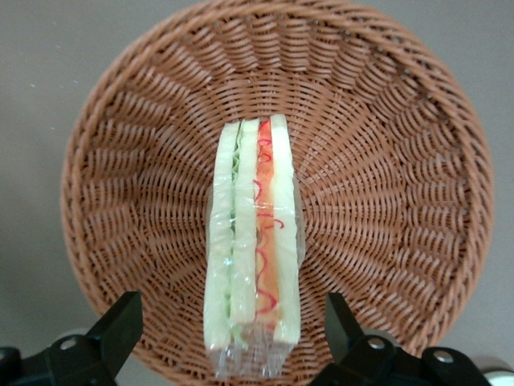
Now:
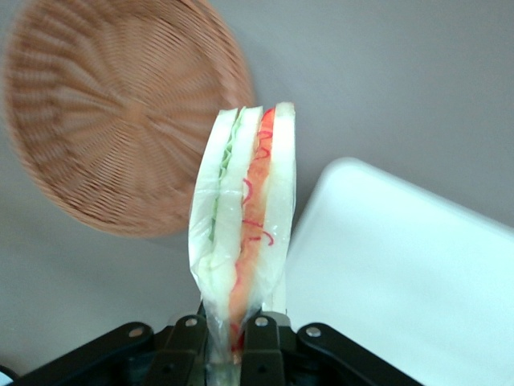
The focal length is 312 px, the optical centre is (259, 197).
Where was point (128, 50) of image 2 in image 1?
[296, 122]
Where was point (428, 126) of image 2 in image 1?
out of view
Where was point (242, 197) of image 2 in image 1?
moved
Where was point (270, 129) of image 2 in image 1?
moved
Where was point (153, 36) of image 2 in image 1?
[342, 120]
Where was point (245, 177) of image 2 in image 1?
moved
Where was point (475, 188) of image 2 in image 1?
out of view
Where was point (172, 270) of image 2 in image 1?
out of view
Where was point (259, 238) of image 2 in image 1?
moved
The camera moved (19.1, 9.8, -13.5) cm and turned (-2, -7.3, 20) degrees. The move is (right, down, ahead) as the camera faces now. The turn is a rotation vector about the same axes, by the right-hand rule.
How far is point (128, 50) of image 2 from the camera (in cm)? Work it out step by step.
In image 1: (296, 122)
Lens distortion: small
Without the rotation = (296, 122) rotated by (2, 7.3, -20) degrees = (306, 94)
Shift in x = 306 − 128 = 178 px
Pixels from centre = 306 − 259 = 47 px
Depth = (focal length × move right − pixels from centre × move ahead) / shift = (312 × 19.1 − 47 × (-13.5)) / 178 = (5959.2 − (-634.5)) / 178 = 6593.7 / 178 = 37.0 cm
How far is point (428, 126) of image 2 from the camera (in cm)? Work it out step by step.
In image 1: out of view, so can't triangulate
Depth by eye ≈ 36.8 cm
